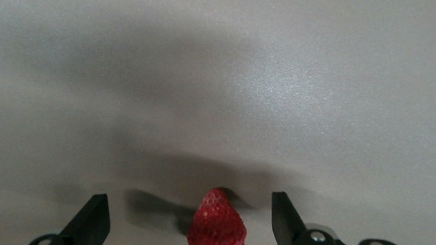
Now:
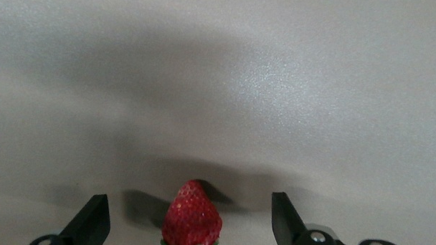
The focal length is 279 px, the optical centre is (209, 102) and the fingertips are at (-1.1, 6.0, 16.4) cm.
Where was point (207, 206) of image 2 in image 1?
[233, 215]
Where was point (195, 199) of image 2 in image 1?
[221, 207]
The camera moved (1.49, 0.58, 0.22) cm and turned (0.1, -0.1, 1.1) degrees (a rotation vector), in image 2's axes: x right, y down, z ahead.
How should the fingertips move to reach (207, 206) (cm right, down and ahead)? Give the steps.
In image 1: (233, 215)
Lens distortion: small
Corrected for the turn = (233, 215) rotated by (-0.1, 0.1, -1.1) degrees = (236, 215)
Shift in x = 236 - 207 = 29 px
Pixels from centre = 236 - 209 = 27 px
Depth = (focal length * move right - pixels from centre * move ahead) / shift = (279 * 1.49 - 27 * 0.22) / 29 = (415.71 - 5.94) / 29 = 409.77 / 29 = 14.1 cm
Right of the camera = (x - centre x) * depth / focal length = (207 - 209) * 14.1 / 279 = -0.1 cm
Down from the camera = (y - centre y) * depth / focal length = (206 - 102) * 14.1 / 279 = 5.3 cm
From the fingertips = (right, down, depth) - fingertips = (-0.1, 5.3, 14.1) - (-1.1, 6.0, 16.4) = (1.0, -0.7, -2.3) cm
Between the fingers? yes
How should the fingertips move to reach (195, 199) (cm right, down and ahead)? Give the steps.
In image 1: (221, 207)
Lens distortion: small
Corrected for the turn = (221, 207) rotated by (-0.1, 0.1, -1.1) degrees = (224, 207)
Shift in x = 224 - 195 = 29 px
Pixels from centre = 224 - 209 = 15 px
Depth = (focal length * move right - pixels from centre * move ahead) / shift = (279 * 1.49 - 15 * 0.22) / 29 = (415.71 - 3.3) / 29 = 412.41 / 29 = 14.2 cm
Right of the camera = (x - centre x) * depth / focal length = (195 - 209) * 14.2 / 279 = -0.7 cm
Down from the camera = (y - centre y) * depth / focal length = (199 - 102) * 14.2 / 279 = 4.9 cm
From the fingertips = (right, down, depth) - fingertips = (-0.7, 4.9, 14.2) - (-1.1, 6.0, 16.4) = (0.4, -1.1, -2.2) cm
Between the fingers? maybe
